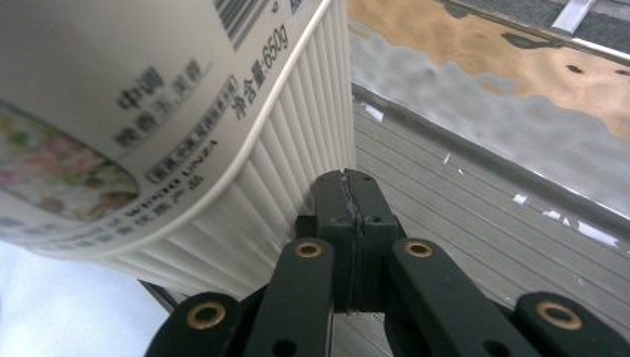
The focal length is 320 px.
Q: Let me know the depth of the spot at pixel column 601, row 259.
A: ~149 millimeters
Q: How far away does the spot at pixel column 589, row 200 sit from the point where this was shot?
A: ~160 millimeters
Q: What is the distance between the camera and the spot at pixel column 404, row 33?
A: ~159 millimeters
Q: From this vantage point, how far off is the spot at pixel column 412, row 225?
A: ~166 millimeters
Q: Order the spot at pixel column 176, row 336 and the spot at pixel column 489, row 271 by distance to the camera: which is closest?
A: the spot at pixel column 176, row 336
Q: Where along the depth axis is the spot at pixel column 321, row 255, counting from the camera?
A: ~69 millimeters
